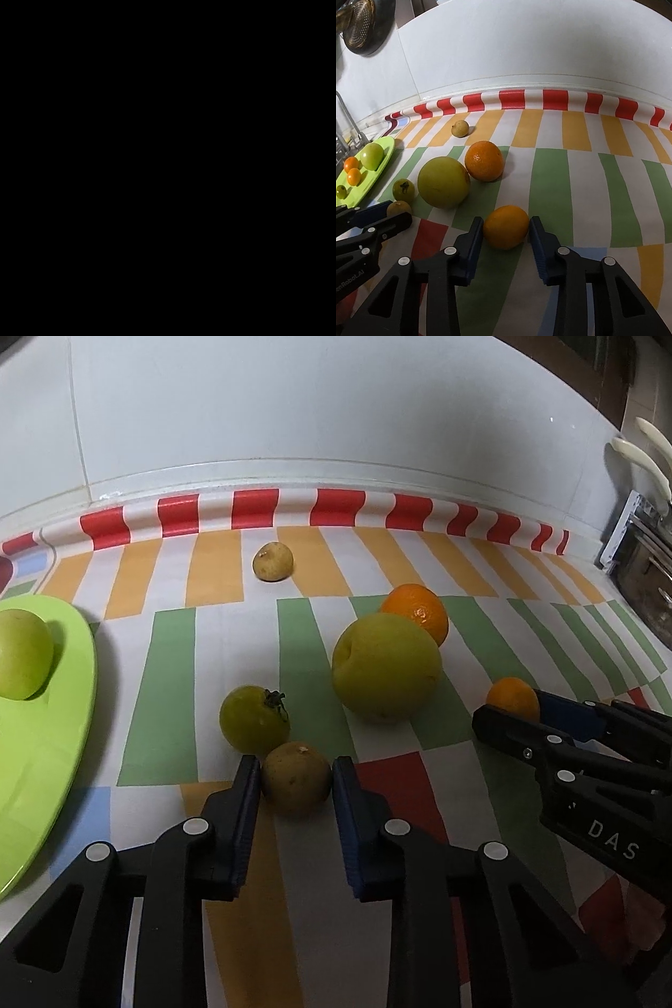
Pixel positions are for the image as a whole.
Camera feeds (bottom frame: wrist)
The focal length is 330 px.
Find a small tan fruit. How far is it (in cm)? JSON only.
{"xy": [273, 562], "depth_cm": 20.5}
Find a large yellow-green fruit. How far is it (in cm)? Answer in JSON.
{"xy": [386, 667], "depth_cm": 12.5}
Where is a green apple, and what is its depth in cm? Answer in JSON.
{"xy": [13, 653], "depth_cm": 11.8}
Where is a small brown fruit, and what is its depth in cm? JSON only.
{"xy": [296, 777], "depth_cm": 11.0}
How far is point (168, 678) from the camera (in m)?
0.162
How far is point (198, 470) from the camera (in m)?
0.235
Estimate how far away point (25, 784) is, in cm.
10.5
